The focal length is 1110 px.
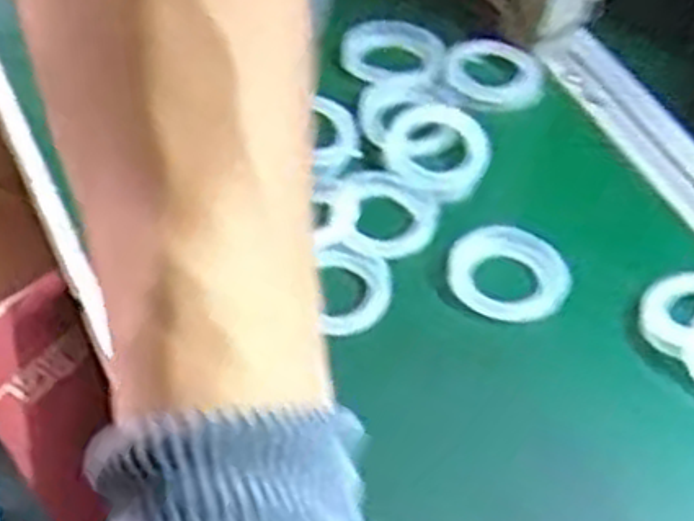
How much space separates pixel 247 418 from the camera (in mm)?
206

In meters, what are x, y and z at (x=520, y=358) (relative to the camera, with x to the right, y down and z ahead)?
(0.087, 0.051, 0.582)

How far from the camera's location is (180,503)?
0.642ft

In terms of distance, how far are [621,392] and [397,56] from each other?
0.27m

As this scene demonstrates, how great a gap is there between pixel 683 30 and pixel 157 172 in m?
0.74

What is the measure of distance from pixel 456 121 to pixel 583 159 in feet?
0.26

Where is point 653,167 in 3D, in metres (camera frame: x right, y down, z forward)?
(0.177, -0.053, 0.695)

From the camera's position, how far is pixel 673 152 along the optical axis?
702mm

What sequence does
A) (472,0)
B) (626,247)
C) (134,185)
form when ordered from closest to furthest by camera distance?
(134,185), (626,247), (472,0)

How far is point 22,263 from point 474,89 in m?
0.39

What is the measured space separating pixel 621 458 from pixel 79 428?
27.6 cm

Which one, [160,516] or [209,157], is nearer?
[160,516]

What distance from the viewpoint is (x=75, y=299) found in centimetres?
59.4

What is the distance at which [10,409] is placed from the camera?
568 millimetres

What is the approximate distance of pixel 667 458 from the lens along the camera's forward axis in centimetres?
55.0

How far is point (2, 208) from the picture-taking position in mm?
919

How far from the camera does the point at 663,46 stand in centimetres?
90.2

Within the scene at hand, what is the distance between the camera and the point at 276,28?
0.787 feet

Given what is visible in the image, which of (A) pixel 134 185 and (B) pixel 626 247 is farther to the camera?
(B) pixel 626 247

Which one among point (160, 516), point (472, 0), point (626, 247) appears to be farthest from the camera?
point (472, 0)

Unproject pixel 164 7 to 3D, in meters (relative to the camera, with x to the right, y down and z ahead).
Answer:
(-0.038, -0.052, 0.232)

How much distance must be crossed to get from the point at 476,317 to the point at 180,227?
0.39 meters

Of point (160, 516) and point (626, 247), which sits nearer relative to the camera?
point (160, 516)
